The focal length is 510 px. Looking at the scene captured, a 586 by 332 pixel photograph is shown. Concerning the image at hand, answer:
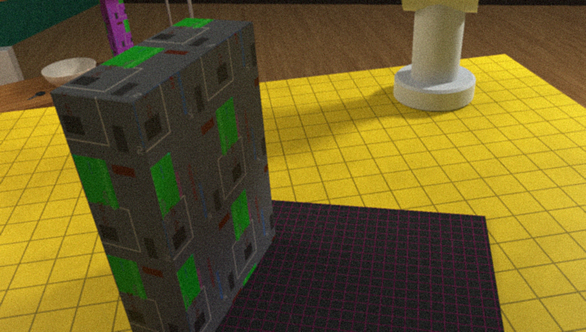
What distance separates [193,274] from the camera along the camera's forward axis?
384 millimetres

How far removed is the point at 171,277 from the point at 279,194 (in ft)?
0.82

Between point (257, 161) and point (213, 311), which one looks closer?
point (213, 311)

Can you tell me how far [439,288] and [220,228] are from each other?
0.20 m

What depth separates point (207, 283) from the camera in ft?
1.33

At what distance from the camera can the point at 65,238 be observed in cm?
55.7

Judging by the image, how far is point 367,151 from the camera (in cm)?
67.1

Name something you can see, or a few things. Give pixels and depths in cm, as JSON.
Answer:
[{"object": "box", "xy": [175, 170], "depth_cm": 34.0}]

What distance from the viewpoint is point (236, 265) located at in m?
0.45

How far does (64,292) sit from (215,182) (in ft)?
0.70

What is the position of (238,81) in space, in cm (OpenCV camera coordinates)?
(-4.3, -6.7, 40.5)

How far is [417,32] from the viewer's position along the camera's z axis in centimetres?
73.5

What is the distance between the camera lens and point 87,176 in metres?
0.34

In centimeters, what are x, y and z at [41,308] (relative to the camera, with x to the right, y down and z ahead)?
(-23.3, 13.2, 47.1)

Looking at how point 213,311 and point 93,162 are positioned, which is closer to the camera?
point 93,162

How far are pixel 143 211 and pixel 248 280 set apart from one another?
172 millimetres

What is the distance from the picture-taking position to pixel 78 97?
0.30 m

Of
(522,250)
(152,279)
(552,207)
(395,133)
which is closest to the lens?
(152,279)
